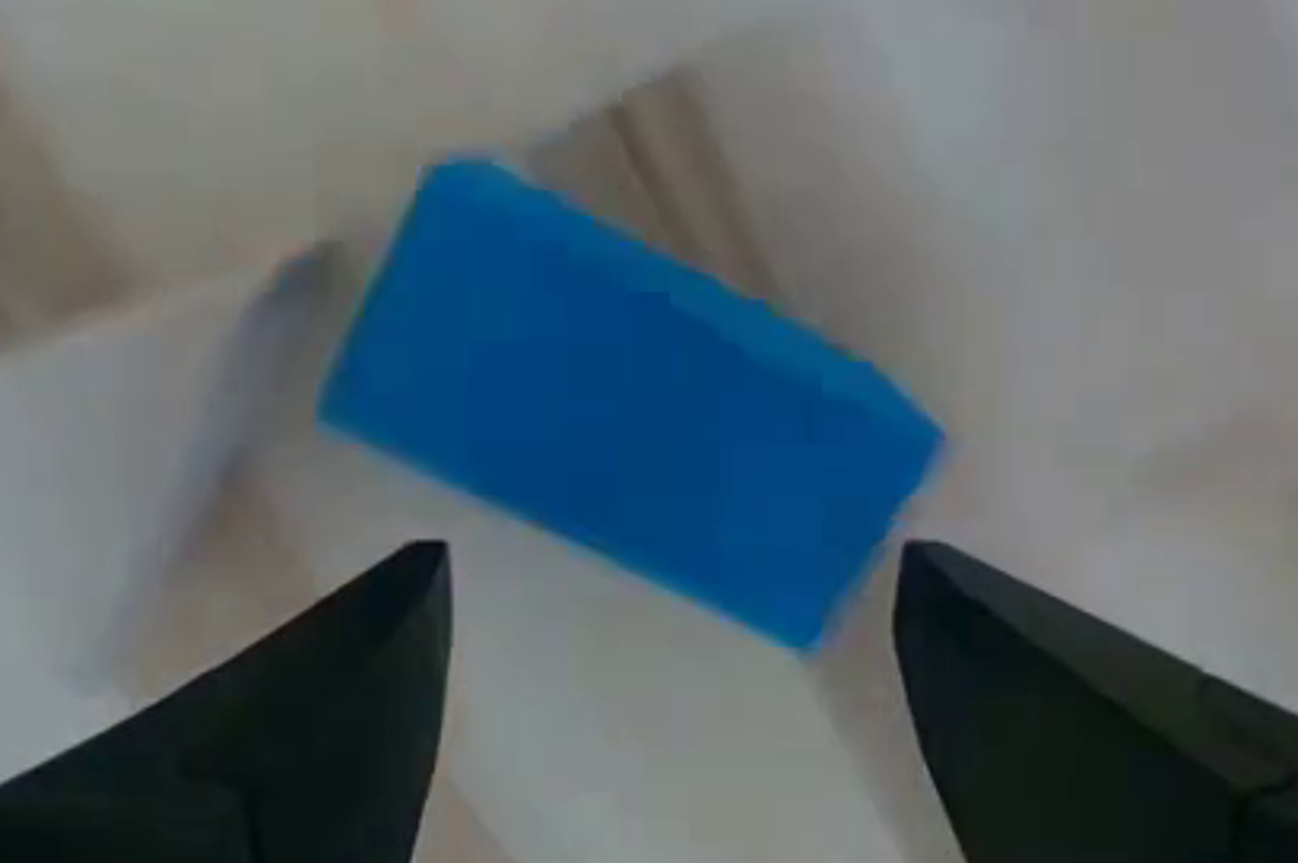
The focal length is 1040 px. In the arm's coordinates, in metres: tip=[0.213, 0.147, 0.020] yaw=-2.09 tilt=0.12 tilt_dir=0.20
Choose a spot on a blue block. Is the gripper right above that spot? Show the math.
Blue block: at (563, 372)
Where the gripper would land: (680, 579)
Error right in the picture ≈ -0.012 m
Error up in the picture ≈ 0.023 m
Picture right, in the arm's axes = (cos(yaw), sin(yaw)) = (cos(-2.09), sin(-2.09)) = (-0.496, -0.868)
Picture up, in the arm's axes = (-sin(yaw), cos(yaw)) = (0.868, -0.496)
Move = error right × picture right + error up × picture up = -0.012 × (-0.496, -0.868) + 0.023 × (0.868, -0.496) = (0.026, -0.001) m
Target = tip + move = (0.213, 0.147) + (0.026, -0.001) = (0.239, 0.146) m
Length of the move = √(0.026² + (-0.001)²) = 0.026 m
Lined up (within 0.02 m)? 0.026 ≥ 0.02, so no
